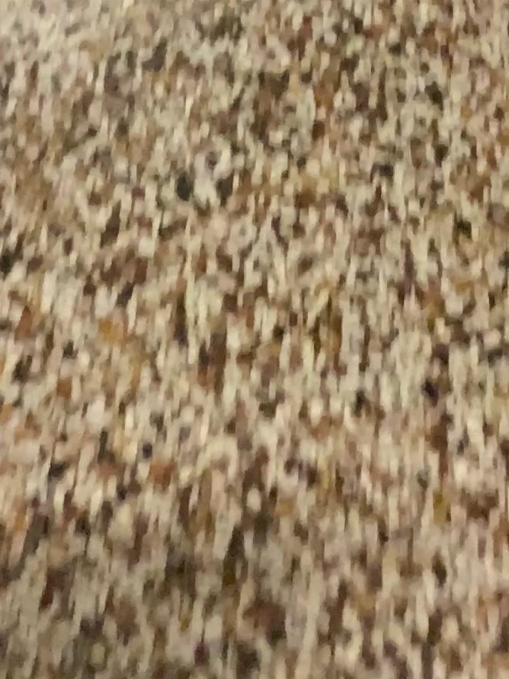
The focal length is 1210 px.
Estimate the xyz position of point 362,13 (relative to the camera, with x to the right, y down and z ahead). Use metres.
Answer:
(0.13, -0.38, 1.38)

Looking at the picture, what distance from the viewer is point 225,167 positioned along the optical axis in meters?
1.29

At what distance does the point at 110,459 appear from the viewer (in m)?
1.16

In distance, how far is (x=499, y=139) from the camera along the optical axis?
51.9 inches

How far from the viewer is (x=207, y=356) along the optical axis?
1.20m

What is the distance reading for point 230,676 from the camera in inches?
42.6

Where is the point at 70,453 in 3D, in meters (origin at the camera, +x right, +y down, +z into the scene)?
(-0.17, 0.11, 1.16)

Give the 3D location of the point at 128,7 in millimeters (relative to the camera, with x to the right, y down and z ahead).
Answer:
(-147, -382, 1372)

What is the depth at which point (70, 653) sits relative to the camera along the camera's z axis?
1.08 meters

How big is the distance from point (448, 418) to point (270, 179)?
0.32m

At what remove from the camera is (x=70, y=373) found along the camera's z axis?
1189mm

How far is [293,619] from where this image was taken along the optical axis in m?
1.10

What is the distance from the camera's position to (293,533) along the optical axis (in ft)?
3.72
